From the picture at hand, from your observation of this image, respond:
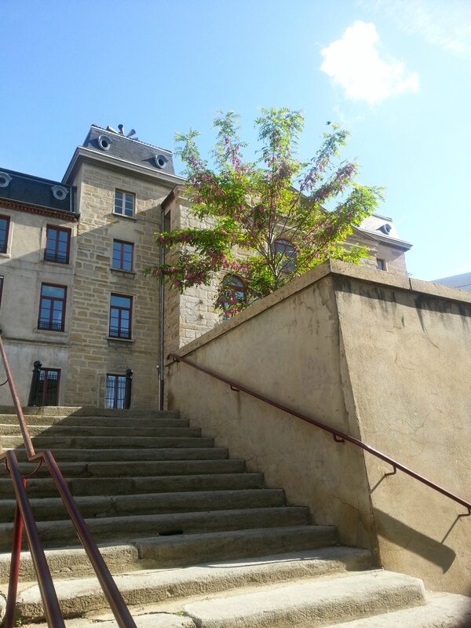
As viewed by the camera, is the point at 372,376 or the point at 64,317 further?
the point at 64,317

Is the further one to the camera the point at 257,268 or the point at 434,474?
the point at 257,268

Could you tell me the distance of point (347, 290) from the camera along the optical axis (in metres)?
4.10

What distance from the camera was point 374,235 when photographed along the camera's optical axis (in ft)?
74.7

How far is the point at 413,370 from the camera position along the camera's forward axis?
414cm

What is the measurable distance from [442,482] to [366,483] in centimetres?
85

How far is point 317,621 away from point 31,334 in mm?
14853

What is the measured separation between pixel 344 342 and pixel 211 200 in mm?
4753

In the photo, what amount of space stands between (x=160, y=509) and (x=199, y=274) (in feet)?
16.5

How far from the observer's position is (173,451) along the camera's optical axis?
492 centimetres

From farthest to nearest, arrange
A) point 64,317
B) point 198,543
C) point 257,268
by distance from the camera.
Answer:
point 64,317 → point 257,268 → point 198,543

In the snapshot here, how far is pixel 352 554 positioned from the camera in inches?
127

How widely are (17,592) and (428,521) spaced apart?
2.95 meters

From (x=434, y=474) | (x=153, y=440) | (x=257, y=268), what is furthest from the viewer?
(x=257, y=268)

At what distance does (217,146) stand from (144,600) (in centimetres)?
739

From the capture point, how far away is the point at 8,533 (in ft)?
9.86

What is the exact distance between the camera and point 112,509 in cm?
363

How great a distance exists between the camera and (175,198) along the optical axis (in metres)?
17.5

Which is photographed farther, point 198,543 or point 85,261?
point 85,261

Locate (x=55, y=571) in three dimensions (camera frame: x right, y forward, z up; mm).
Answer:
(-1086, 2740, -1555)

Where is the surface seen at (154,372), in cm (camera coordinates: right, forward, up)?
(-300, 1678, -216)

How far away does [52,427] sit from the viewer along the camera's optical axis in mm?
5023

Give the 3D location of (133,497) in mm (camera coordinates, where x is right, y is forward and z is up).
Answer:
(-843, 3771, -1521)
